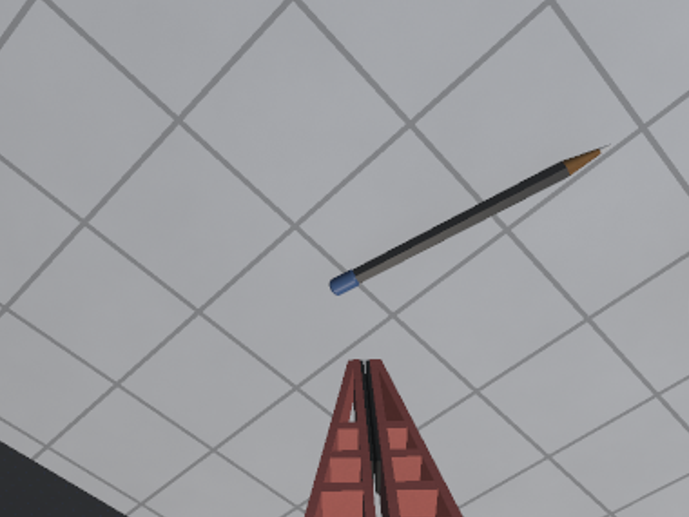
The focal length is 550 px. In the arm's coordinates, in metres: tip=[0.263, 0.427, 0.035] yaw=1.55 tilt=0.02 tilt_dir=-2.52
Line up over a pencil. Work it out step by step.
Pencil: pixel (463, 222)
Spot straight below the gripper: (357, 290)
Gap right in the picture ~ 0.037 m
Gap up in the picture ~ 0.032 m
Picture right, in the arm's axes = (cos(yaw), sin(yaw)) = (cos(1.55), sin(1.55)) = (0.021, 1.000)
Picture up, in the arm's axes = (-sin(yaw), cos(yaw)) = (-1.000, 0.021)
Move = gap right * picture right + gap up * picture up = 0.037 * (0.021, 1.000) + 0.032 * (-1.000, 0.021) = (-0.031, 0.038) m
Target = tip + move = (0.263, 0.427) + (-0.031, 0.038) = (0.232, 0.465) m
Length of the move = sqrt((-0.031)**2 + 0.038**2) = 0.049 m
Lined up before the move (within 0.02 m)? 0.049 >= 0.02, so no
